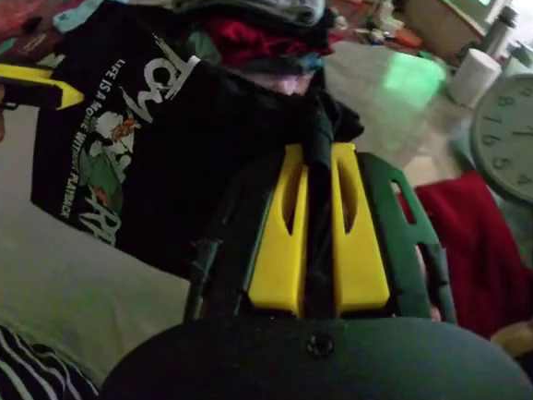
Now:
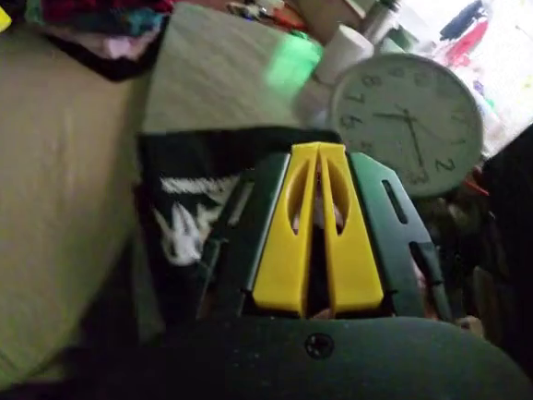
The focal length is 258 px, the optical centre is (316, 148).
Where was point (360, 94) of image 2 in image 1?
[496, 115]
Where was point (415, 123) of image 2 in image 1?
out of view
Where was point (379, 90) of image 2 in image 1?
[513, 110]
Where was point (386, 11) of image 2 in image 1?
[505, 28]
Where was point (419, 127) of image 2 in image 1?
out of view
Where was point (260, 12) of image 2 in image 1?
[385, 36]
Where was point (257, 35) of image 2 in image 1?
[398, 63]
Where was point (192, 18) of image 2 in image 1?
[342, 54]
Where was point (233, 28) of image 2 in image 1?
[377, 59]
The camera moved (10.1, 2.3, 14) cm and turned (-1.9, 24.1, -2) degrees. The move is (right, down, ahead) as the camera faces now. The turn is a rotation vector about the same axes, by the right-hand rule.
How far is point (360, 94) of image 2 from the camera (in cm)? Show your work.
Match in image 1: (496, 115)
Lens distortion: too large to triangulate
Depth ≈ 57.8 cm
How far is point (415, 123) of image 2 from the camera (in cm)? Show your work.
Match in image 1: out of view, so can't triangulate
Depth ≈ 54.1 cm
